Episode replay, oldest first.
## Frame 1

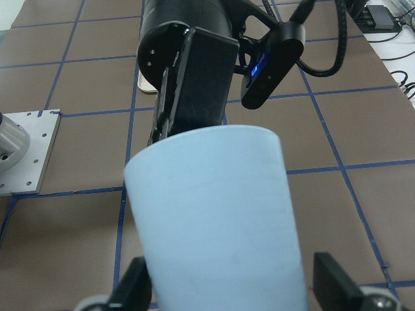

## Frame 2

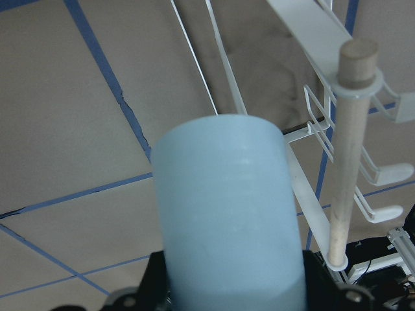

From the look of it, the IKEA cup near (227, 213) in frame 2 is 4.7 inches from the camera.
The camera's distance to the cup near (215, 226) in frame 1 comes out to 4.7 inches.
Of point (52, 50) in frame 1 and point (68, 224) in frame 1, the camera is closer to point (68, 224) in frame 1.
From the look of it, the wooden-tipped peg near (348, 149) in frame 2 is 5.8 inches from the camera.
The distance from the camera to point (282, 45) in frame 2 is 11.7 inches.
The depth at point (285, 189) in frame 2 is 5.3 inches.
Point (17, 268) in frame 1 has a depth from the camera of 22.2 inches.
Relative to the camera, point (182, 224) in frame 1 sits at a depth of 4.8 inches.
